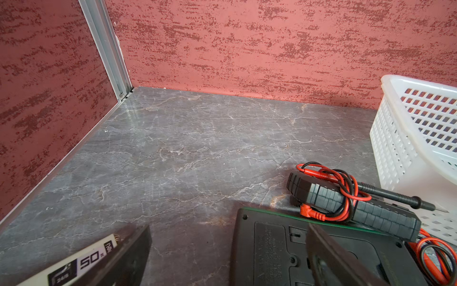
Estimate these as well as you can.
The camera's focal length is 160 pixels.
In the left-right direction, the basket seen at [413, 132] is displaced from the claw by 19.6 centimetres to the right.
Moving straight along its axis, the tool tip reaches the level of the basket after 9.2 centimetres.
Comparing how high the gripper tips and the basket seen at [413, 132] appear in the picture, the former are lower.
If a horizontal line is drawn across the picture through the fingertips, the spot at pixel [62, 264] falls below it.
